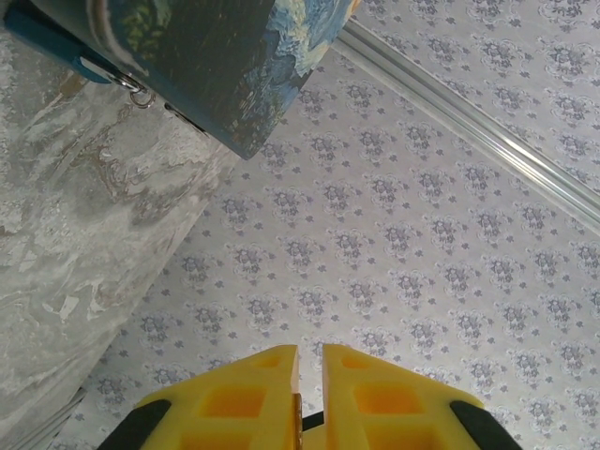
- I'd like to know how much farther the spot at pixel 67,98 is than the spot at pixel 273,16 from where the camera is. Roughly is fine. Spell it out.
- Fifty-seven millimetres.
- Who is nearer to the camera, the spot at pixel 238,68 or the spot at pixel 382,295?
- The spot at pixel 238,68.
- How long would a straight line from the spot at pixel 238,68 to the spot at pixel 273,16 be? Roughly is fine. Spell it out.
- Eighteen millimetres.
